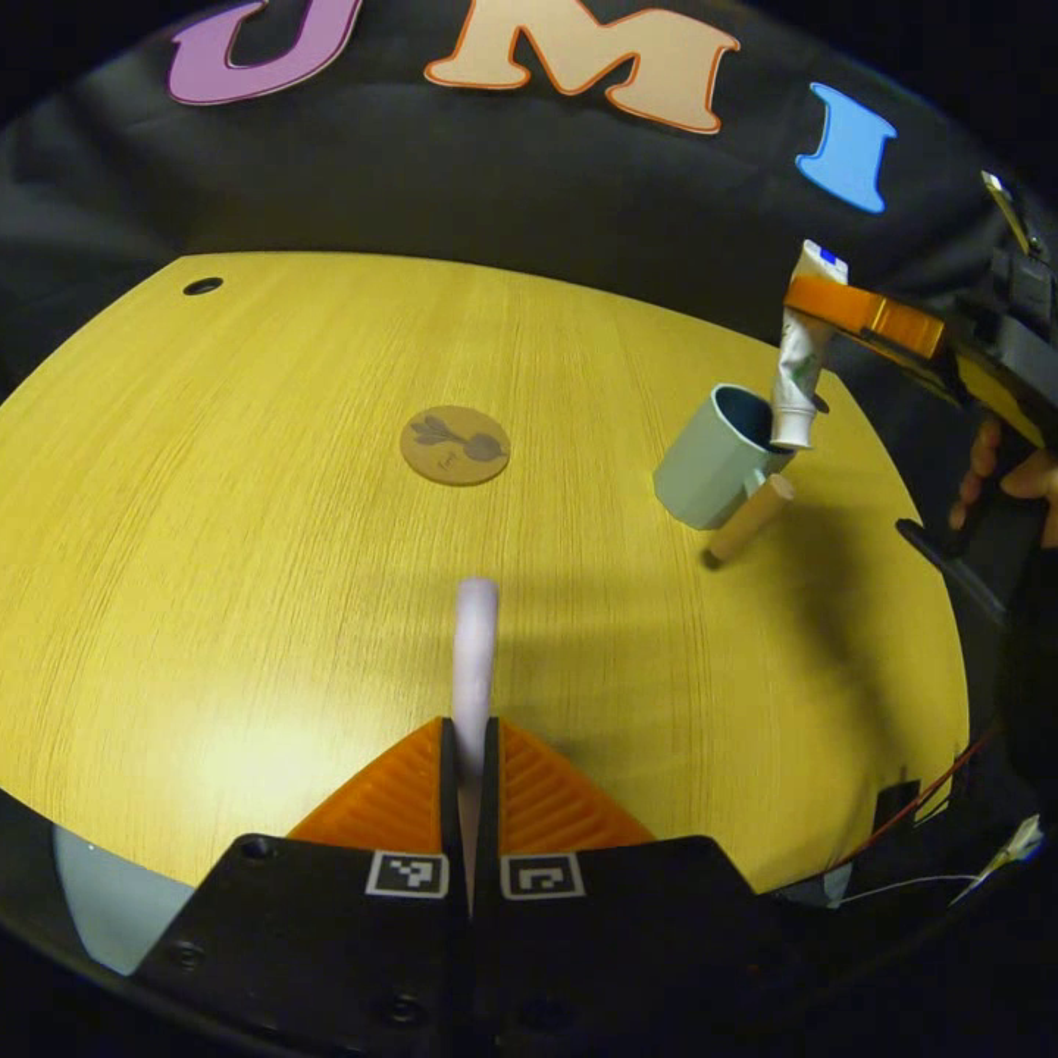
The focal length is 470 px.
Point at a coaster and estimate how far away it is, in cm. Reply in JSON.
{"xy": [453, 443], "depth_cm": 35.8}
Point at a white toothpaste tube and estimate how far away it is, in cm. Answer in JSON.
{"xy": [805, 332], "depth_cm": 18.9}
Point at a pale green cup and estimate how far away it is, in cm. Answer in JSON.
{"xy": [720, 460], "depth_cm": 29.4}
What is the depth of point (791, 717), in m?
0.269
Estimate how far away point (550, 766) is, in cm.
11.5
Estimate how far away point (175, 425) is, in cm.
32.5
